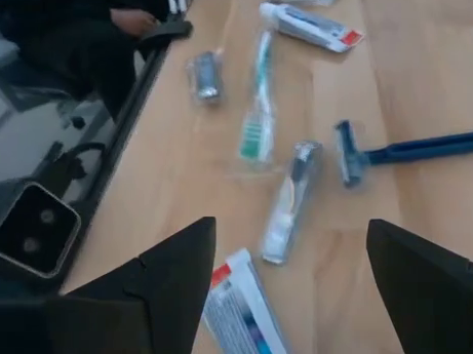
Prompt: Say whether the arm needs to shift left or right to align with the green-bristled toothbrush seen at column 253, row 136. Reply in plain English.
Response: In this image, the green-bristled toothbrush seen at column 253, row 136 sits on the gripper's left.

Prompt: Say whether the arm needs to shift left or right to align with the blue razor seen at column 445, row 146. Reply in plain English.
Response: In this image, the blue razor seen at column 445, row 146 sits on the gripper's right.

Prompt: Ignoring left-right and up-down, how far ahead of the fingers along the tool axis is the green-bristled toothbrush seen at column 253, row 136, in centimeters? Reply in plain English.
Response: Measured along the approach axis, the fingertips are short of the green-bristled toothbrush seen at column 253, row 136 by 12.0 centimetres.

Prompt: What's the approach distance from the fingertips to the blue razor seen at column 445, row 146, in centimeters? Reply in plain English.
Response: Measured along the approach axis, the fingertips are short of the blue razor seen at column 445, row 146 by 8.7 centimetres.

